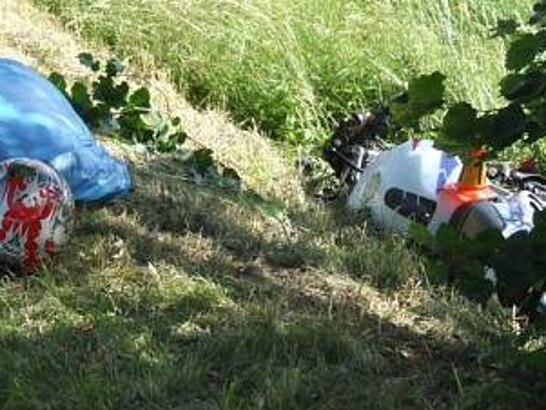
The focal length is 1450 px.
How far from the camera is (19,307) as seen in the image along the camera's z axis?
4.68 metres

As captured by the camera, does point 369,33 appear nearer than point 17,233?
No

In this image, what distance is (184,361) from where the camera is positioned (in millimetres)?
4380

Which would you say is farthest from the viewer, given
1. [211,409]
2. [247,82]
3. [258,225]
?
[247,82]

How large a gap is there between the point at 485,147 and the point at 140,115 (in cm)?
263

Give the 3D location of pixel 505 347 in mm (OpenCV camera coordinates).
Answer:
(733, 450, 4636)

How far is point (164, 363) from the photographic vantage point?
4.34m

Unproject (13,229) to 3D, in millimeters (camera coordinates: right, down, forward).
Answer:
(-862, 82, 4777)

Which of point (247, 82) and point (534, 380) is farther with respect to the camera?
point (247, 82)

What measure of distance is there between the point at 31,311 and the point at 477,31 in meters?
4.32

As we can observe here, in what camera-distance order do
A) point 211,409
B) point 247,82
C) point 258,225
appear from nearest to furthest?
point 211,409, point 258,225, point 247,82

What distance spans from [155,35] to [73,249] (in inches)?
132

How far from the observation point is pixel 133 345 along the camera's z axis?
4.45m

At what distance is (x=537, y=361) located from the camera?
14.1 feet

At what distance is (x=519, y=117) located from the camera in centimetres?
412

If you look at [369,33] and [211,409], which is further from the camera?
[369,33]

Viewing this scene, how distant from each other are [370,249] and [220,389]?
1.35 m

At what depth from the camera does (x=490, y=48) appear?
319 inches

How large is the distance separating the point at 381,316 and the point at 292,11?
3742mm

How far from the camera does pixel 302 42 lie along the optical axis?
26.7ft

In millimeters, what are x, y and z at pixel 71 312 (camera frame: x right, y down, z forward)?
(-650, 349, 4658)

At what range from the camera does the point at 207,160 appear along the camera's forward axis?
20.4ft

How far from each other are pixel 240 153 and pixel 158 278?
2.08m
